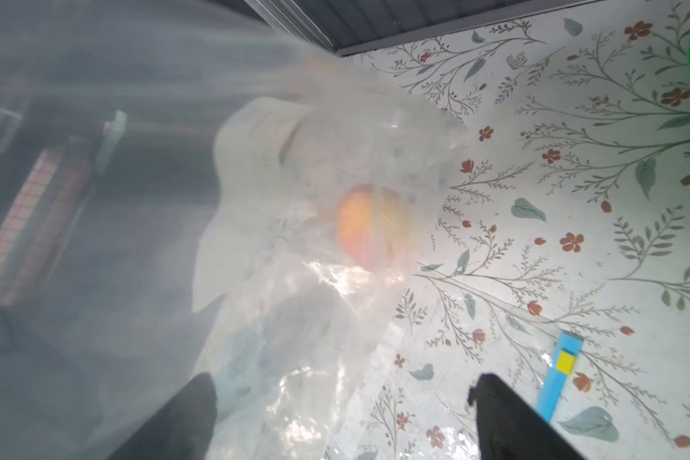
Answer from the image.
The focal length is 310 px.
### whats the distance gripper tips -> the green leaf @ (593, 423)
Approximately 0.228 m

